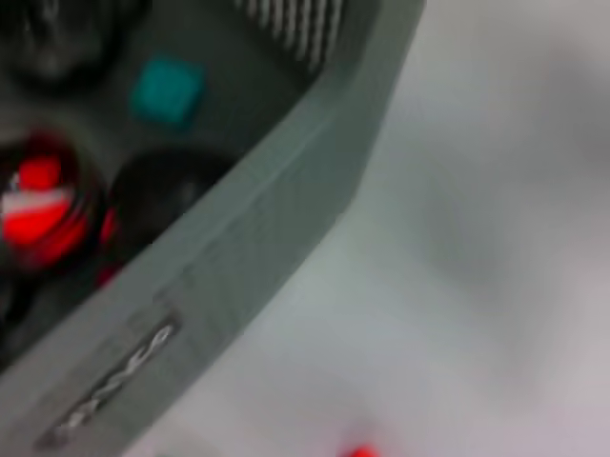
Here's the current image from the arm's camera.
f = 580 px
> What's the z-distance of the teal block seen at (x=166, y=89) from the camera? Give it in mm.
roughly 358 mm
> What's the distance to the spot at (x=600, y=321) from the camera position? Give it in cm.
roughly 33.0 cm
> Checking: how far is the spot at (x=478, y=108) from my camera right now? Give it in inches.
roughly 15.0 in
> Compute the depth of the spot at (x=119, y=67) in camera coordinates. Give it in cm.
roughly 37.5 cm
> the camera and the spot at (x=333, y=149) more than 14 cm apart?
yes
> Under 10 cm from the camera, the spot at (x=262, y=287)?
no
